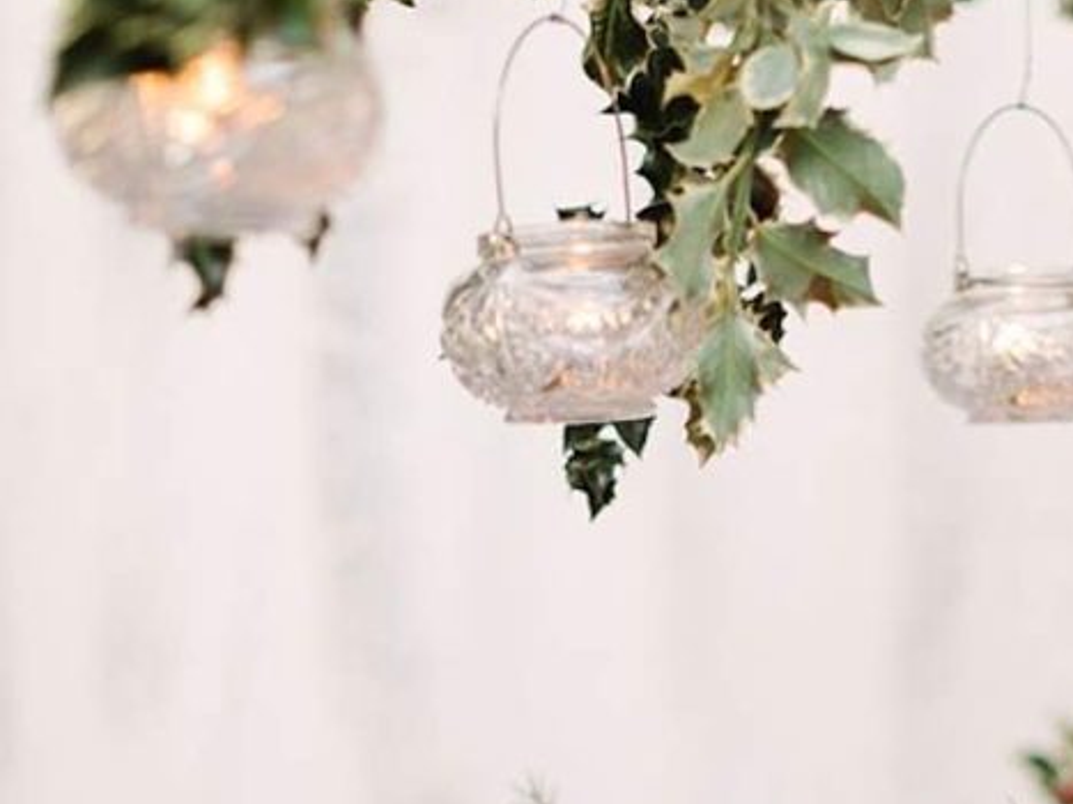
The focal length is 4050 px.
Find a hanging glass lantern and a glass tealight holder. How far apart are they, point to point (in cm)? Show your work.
Hanging glass lantern: at (570, 311), depth ≈ 149.5 cm
Glass tealight holder: at (228, 136), depth ≈ 118.5 cm
Difference in the image plane ≈ 8.4 cm
Depth difference = 149.5 − 118.5 = 31.0 cm
Straight-line distance = √(difference in the image plane² + depth difference²) = √(8.4² + 31.0²) = 32.1 cm
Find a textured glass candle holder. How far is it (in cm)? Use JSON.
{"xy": [1023, 318], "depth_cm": 175.6}
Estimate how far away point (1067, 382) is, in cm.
177.2
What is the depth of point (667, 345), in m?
1.510
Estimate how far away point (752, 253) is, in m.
1.416
